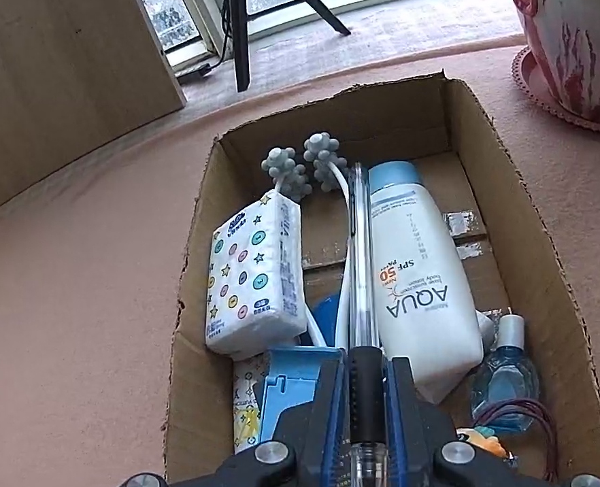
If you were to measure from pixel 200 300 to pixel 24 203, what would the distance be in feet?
1.537

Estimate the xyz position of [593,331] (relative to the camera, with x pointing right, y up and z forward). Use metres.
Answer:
(0.151, -0.045, 0.176)

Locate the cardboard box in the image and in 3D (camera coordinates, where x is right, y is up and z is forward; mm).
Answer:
[550, 260], at (101, -6, 149)

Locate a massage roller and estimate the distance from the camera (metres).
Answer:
[322, 149], 0.254 metres

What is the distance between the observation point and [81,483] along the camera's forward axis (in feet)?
0.744

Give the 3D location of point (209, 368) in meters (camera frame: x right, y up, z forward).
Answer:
(-0.047, -0.062, 0.203)

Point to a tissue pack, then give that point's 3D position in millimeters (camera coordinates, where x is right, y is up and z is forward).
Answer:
[254, 278], at (-21, -16, 191)

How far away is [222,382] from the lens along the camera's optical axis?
0.208 metres

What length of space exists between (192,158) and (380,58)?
21.5cm

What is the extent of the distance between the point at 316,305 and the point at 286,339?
2.04 inches

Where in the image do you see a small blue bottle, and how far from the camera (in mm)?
[505, 379], 161 mm

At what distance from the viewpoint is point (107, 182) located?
431 millimetres

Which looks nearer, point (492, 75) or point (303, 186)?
point (303, 186)

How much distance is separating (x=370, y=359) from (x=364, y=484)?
0.036 meters

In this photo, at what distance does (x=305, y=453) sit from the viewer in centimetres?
7.6

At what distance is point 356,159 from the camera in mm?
287

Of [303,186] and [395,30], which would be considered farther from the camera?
[395,30]

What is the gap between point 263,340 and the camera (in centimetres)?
19.2

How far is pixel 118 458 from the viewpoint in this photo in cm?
23.0

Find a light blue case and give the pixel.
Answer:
[288, 387]

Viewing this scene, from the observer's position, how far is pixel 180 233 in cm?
33.1

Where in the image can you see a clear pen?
[365,328]

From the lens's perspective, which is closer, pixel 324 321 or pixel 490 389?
pixel 490 389
